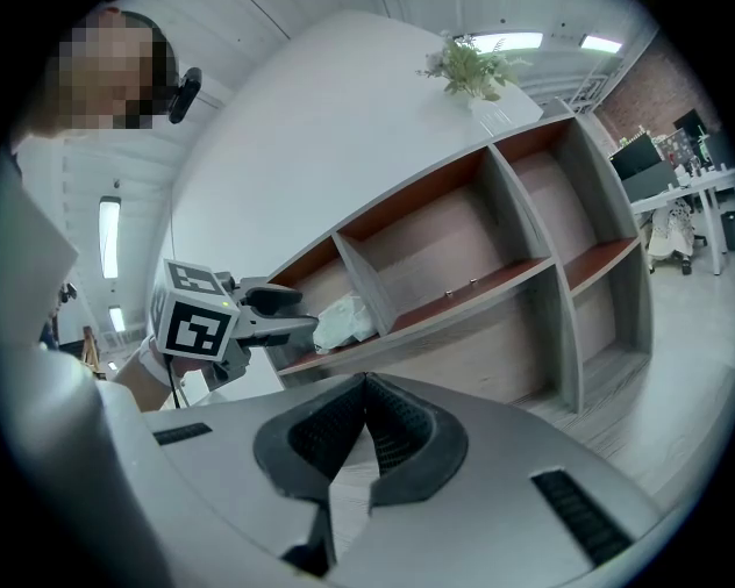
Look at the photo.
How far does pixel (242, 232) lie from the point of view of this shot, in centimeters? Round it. 58 cm.
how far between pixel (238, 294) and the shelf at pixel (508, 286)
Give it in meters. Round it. 0.38 m.
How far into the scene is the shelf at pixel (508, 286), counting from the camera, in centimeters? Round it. 22 cm.
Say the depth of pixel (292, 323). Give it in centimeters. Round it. 22 cm.
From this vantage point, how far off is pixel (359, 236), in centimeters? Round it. 38 cm.
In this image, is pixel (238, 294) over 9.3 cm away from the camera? Yes.
